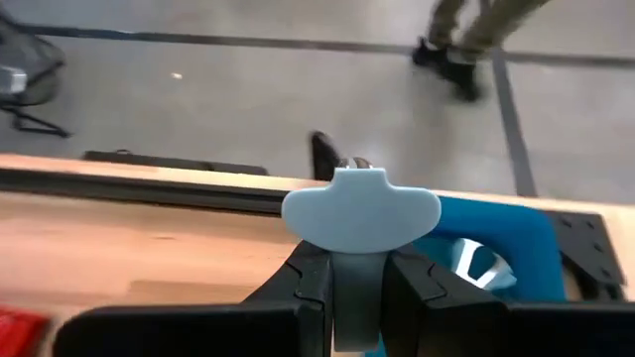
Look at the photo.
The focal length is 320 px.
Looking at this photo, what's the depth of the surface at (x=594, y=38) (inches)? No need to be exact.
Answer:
Roughly 66 inches from the viewpoint.
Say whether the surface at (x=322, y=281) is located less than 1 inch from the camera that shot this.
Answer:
No.
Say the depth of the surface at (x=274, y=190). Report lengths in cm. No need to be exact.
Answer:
Estimated at 31 centimeters.
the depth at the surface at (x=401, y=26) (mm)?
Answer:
1802 millimeters, roughly.
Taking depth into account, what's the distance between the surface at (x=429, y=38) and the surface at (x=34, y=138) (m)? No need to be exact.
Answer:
Roughly 1.92 meters.
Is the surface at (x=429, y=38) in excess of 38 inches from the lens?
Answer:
Yes.
